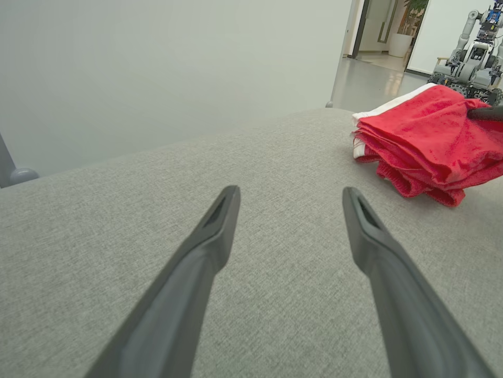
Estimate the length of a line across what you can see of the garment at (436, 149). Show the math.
Actual size ≈ 13.4 cm
Edge pixels: (409, 197), (466, 99)
Apparent size = sqrt((466 - 409)^2 + (197 - 99)^2) = 113 px
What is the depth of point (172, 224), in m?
0.202
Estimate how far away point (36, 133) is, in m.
0.443
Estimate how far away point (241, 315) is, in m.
0.148
